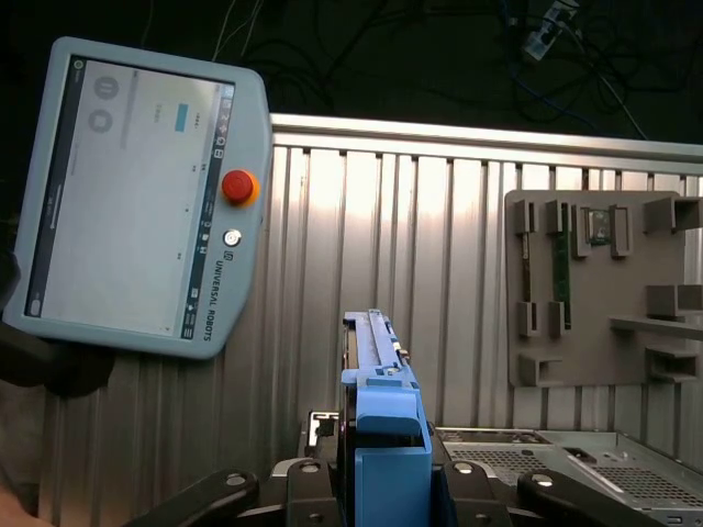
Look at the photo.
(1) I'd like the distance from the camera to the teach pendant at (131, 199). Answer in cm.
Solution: Roughly 42.8 cm.
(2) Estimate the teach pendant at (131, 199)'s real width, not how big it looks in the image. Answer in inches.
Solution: Roughly 8.9 in.
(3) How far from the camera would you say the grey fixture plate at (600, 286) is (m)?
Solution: Roughly 0.480 m.
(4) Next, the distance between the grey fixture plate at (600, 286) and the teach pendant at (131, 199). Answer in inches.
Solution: Roughly 19.9 in.
